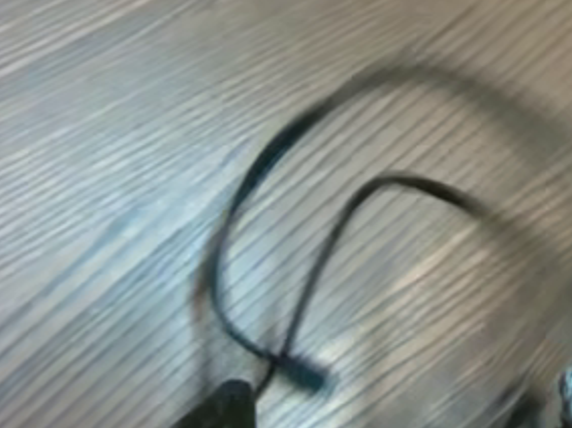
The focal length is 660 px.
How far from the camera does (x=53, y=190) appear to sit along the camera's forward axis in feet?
1.203

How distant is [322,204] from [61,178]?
0.138 meters

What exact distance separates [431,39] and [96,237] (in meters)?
0.240

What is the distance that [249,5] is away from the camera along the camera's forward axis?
0.408 meters

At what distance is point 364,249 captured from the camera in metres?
0.390

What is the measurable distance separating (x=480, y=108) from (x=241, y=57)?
0.519ft

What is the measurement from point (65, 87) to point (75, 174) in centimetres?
4.8

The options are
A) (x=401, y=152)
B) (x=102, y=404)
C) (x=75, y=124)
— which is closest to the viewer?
(x=102, y=404)

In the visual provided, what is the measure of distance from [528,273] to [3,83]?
32.0 centimetres

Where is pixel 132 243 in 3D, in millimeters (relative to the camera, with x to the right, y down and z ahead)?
(-78, 15, 368)

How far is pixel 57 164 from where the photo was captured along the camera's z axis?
37.0 centimetres

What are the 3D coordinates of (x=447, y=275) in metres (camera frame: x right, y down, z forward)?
(0.100, 0.038, 0.396)

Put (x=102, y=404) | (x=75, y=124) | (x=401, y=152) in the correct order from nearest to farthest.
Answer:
(x=102, y=404) < (x=75, y=124) < (x=401, y=152)

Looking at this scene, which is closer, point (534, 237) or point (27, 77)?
point (27, 77)

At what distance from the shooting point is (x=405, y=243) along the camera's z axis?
0.395m

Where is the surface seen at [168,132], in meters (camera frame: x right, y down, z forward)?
(-0.063, -0.046, 0.384)

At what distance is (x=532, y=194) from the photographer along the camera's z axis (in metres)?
0.418

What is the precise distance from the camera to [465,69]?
429 millimetres

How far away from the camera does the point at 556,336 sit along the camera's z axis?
0.401 meters

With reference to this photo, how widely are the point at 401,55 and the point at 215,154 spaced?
0.452 ft

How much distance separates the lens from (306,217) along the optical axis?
38.8 centimetres

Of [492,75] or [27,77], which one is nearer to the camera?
[27,77]

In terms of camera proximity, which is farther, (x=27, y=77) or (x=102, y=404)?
(x=27, y=77)
